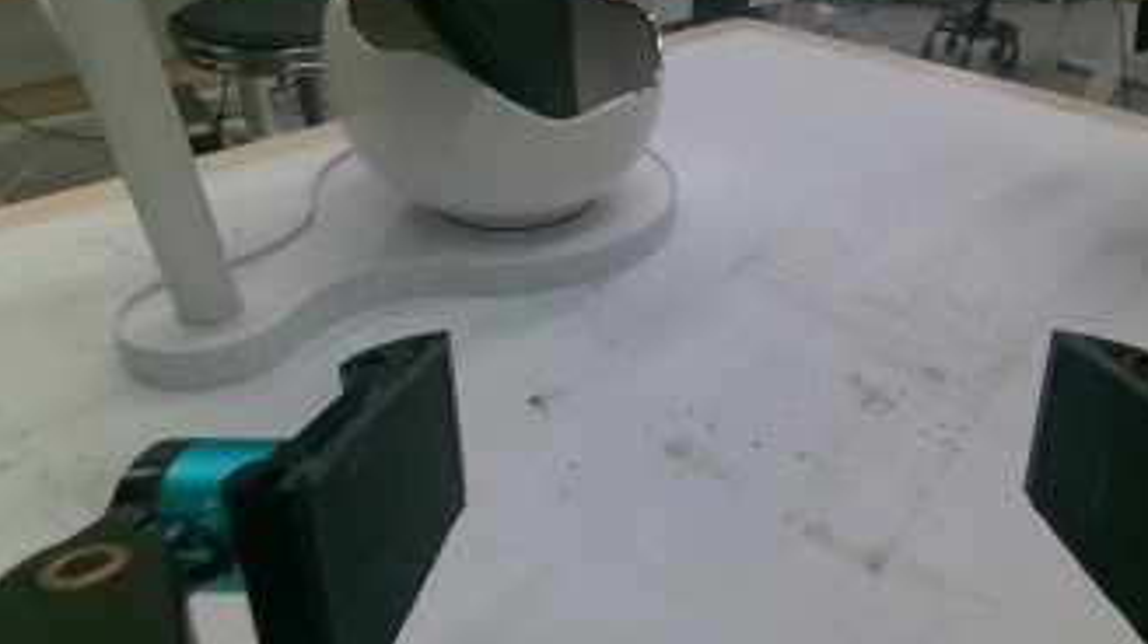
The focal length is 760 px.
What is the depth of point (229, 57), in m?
0.969
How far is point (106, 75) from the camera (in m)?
0.209
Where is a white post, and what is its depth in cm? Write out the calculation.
Pixel: (131, 120)
Endpoints: (109, 141), (177, 115)
Apparent size = √((177 − 109)² + (141 − 115)²) = 73 px
Physical size ≈ 2.0 cm
Depth = focal length × physical size / apparent size = 760 × 2.0 / 73 = 20.8 cm
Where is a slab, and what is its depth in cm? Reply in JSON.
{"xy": [495, 15], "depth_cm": 26.1}
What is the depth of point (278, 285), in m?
0.276
